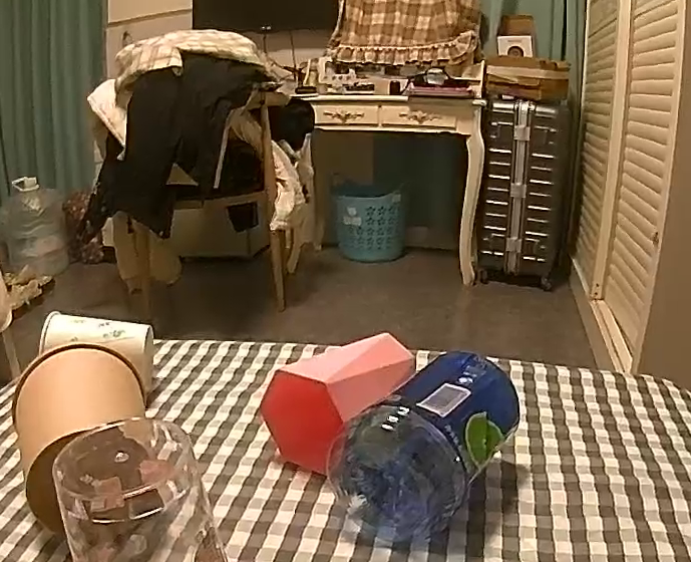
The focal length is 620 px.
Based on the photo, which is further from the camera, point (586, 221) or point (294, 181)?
point (586, 221)

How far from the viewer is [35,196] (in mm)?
2575

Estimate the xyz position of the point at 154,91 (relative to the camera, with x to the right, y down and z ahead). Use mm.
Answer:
(-515, -536, 1592)

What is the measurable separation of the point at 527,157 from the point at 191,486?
2.159 meters

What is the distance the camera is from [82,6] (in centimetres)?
291.6

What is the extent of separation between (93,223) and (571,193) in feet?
6.042

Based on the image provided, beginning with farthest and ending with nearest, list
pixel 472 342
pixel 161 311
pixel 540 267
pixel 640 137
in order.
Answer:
pixel 540 267 > pixel 161 311 > pixel 472 342 > pixel 640 137

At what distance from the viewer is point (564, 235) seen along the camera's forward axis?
233.7 centimetres

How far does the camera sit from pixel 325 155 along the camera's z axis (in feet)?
9.058

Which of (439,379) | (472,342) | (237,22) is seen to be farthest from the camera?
(237,22)

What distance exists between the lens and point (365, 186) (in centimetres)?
268.0

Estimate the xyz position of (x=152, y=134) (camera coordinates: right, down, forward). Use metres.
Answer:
(-0.517, -0.414, 1.602)

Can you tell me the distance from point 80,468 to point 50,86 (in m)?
3.497

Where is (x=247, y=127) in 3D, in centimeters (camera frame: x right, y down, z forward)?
(-29.9, -47.6, 184.8)

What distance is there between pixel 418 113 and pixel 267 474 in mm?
2030

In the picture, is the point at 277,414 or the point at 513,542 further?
the point at 277,414

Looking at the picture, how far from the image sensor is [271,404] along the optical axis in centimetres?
36.8

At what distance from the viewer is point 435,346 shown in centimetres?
182.0

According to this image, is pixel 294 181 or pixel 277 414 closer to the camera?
pixel 277 414

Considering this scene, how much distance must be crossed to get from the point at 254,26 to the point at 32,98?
4.724 ft

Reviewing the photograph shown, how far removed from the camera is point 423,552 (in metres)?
0.287

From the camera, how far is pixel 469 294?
226.9 centimetres

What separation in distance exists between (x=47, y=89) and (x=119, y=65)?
181.8 cm
